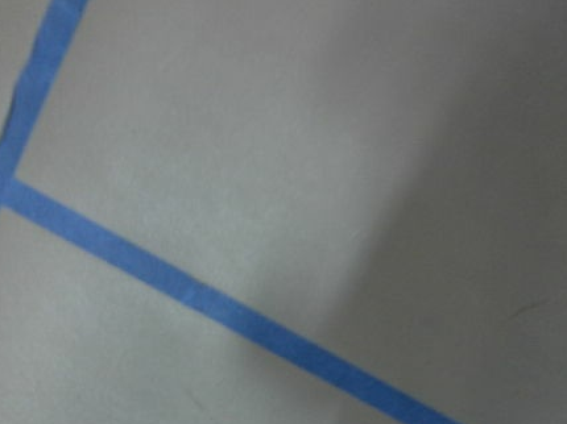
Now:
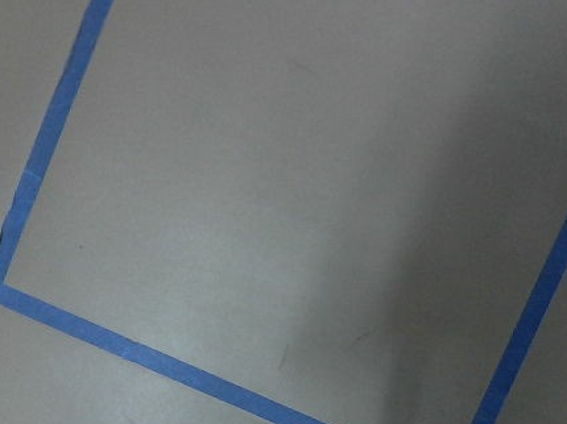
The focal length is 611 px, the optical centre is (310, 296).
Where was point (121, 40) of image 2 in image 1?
out of view
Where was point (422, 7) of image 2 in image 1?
out of view
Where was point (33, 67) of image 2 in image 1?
out of view
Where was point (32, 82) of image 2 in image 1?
out of view
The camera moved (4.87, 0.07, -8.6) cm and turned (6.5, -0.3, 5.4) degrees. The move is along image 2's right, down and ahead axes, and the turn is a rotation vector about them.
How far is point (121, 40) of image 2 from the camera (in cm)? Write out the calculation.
Same point in image 1: out of view, so can't triangulate
Depth ≈ 27.9 cm
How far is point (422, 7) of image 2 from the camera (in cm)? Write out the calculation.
Same point in image 1: out of view, so can't triangulate
Depth ≈ 27.5 cm
